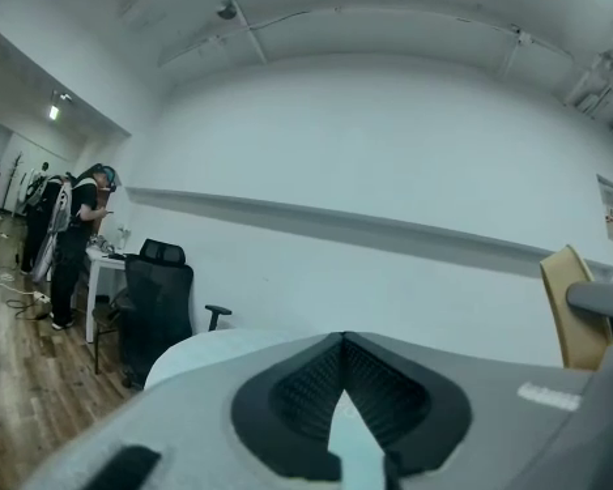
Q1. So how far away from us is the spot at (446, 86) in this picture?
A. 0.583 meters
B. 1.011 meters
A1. B

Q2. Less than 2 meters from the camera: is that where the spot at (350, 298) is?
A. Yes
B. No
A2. A

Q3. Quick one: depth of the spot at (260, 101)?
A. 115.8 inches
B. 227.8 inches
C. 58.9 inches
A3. C

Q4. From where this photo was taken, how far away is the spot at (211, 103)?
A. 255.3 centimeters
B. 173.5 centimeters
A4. B

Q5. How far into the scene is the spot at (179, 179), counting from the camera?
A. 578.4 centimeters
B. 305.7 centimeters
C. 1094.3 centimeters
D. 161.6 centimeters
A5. D

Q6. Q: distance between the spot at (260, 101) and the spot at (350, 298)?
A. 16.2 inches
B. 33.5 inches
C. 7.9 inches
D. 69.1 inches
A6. D

